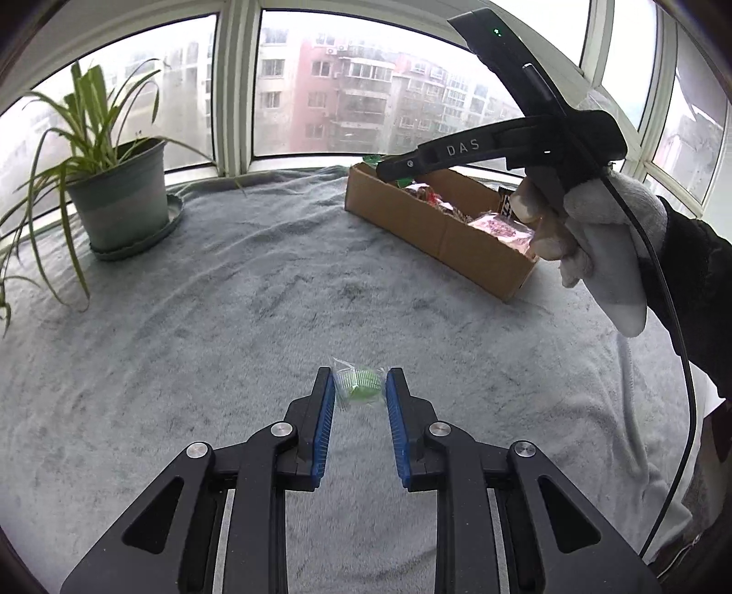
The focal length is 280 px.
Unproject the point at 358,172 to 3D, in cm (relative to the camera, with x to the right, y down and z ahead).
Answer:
(-0.2, -16.0, 31.7)

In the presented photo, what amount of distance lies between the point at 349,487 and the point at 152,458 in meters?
0.13

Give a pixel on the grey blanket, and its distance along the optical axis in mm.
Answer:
[229,320], 216 mm

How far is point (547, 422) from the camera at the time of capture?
0.18m

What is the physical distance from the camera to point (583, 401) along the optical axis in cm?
20.0

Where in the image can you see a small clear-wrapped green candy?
(358,386)

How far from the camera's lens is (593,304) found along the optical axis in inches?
12.64

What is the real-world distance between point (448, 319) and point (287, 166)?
37.0 cm

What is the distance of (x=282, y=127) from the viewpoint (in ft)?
1.33

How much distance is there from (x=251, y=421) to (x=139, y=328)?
0.455 ft

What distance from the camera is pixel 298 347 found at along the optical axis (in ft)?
0.69

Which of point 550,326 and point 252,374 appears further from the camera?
point 550,326

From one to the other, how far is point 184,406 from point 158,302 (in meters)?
0.11

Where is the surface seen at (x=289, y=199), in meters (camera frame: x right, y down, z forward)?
(-0.101, -0.148, 0.371)

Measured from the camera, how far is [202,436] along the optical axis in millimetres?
148

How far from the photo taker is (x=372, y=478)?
150 mm

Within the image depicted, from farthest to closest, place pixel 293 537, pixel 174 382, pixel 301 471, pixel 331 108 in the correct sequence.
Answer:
pixel 331 108 > pixel 174 382 > pixel 293 537 > pixel 301 471

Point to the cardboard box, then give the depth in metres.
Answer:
(439,233), 0.293 metres

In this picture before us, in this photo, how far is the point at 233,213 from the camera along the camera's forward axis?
33.0 centimetres

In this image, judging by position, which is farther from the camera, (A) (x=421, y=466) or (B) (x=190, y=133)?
(B) (x=190, y=133)
